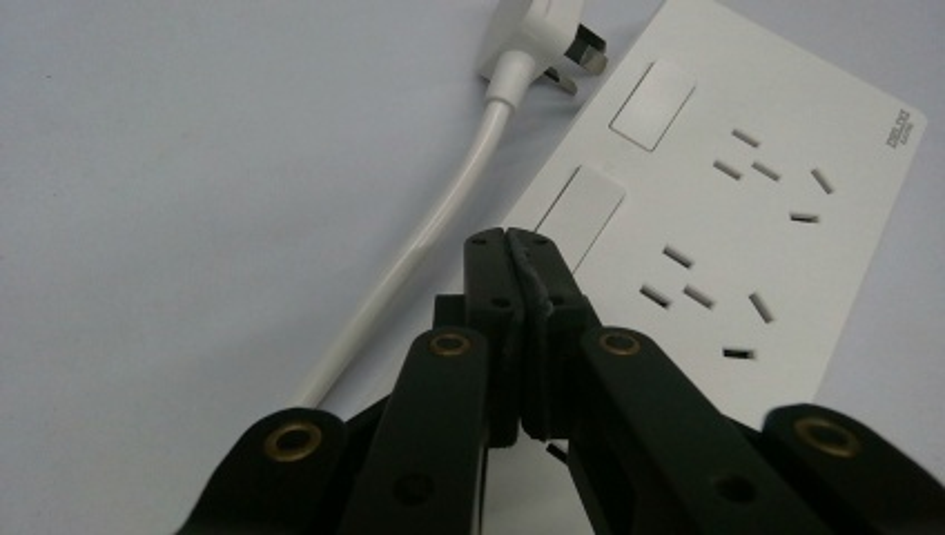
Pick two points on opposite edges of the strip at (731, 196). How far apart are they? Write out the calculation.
Physical size: about 8.5 cm
Edge pixels: (594, 97), (857, 288)
Size in pixels = sqrt((857 - 594)^2 + (288 - 97)^2) = 325 px
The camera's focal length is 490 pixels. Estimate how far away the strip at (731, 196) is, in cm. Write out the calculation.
Distance from the camera = focal length * physical size / size in pixels = 490 * 8.5 / 325 = 12.8 cm
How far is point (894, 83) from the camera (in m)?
0.18
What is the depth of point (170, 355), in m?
0.13
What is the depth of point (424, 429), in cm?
5.8
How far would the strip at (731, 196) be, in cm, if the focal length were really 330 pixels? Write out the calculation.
Distance from the camera = focal length * physical size / size in pixels = 330 * 8.5 / 325 = 8.6 cm
